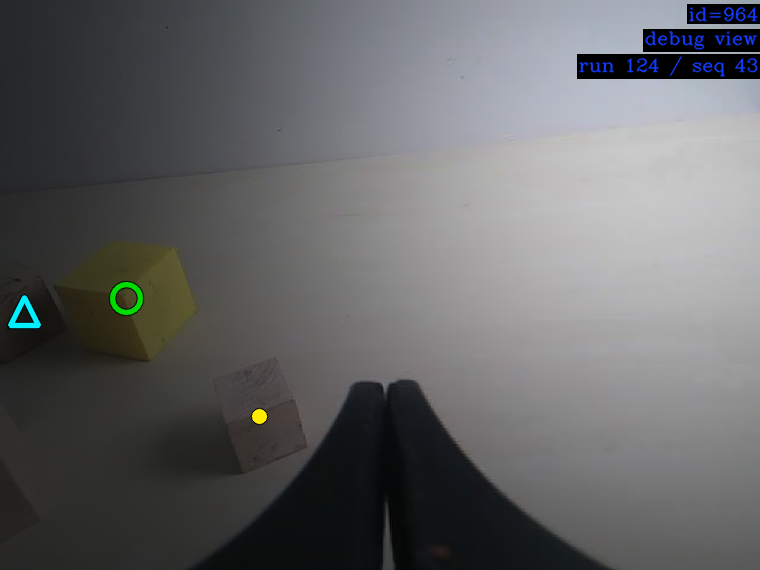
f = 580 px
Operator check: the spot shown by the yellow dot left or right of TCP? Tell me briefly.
The spot shown by the yellow dot? left.
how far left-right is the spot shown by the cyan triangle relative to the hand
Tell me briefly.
About 25.9 cm to the left.
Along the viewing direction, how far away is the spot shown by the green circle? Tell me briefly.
Somewhere near 39.3 cm.
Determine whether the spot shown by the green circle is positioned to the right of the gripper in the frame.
No.
